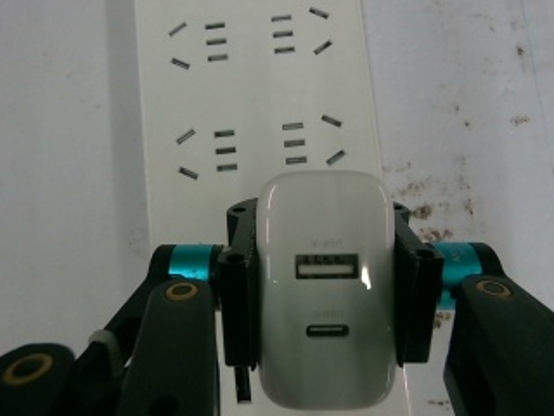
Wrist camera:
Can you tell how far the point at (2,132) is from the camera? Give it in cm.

17 cm

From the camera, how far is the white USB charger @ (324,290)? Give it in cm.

8 cm

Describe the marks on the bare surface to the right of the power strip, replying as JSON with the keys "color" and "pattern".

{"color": "brown", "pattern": "scattered irregular spots and smudges"}

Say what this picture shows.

A black robotic gripper with teal accents holds a white USB charger with two ports above a white power strip lying on a pale, stained surface.

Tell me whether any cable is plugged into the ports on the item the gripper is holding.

No, the ports are empty.

